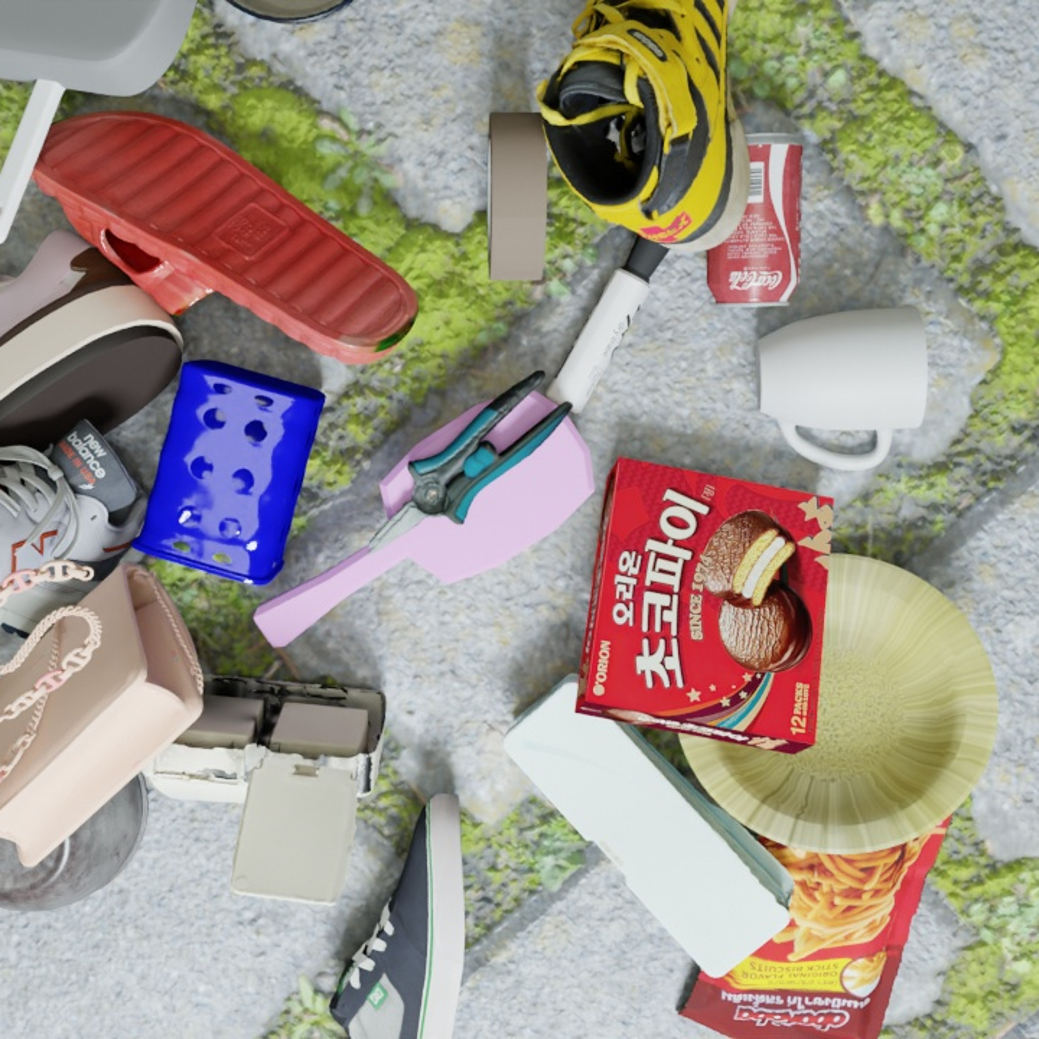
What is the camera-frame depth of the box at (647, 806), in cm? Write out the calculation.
Edges: (544, 699), (767, 942)
Actual span parallel to the image plane ≈ 20.4 cm
Apparent span = √((767 - 544)² + (942 - 699)²) = 330 px
Focal length ≈ 1320 px
Depth = focal length × actual span / apparent span = 1320 × 20.4 / 330 = 81.6 cm
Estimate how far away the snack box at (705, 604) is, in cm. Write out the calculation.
Edges: (732, 478), (692, 735)
Actual span parallel to the image plane ≈ 15.6 cm
Apparent span = √((732 - 692)² + (735 - 478)²) = 260 px
Depth = focal length × actual span / apparent span = 1320 × 15.6 / 260 = 79.2 cm
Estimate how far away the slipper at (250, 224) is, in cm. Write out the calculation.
Edges: (52, 124), (377, 361)
Actual span parallel to the image plane ≈ 23.3 cm
Apparent span = √((377 - 52)² + (361 - 124)²) = 402 px
Depth = focal length × actual span / apparent span = 1320 × 23.3 / 402 = 76.5 cm
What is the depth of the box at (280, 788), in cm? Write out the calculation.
Edges: (141, 773), (375, 772)
Actual span parallel to the image plane ≈ 13.9 cm
Apparent span = √((375 - 141)² + (773 - 772)²) = 234 px
Depth = focal length × actual span / apparent span = 1320 × 13.9 / 234 = 78.4 cm
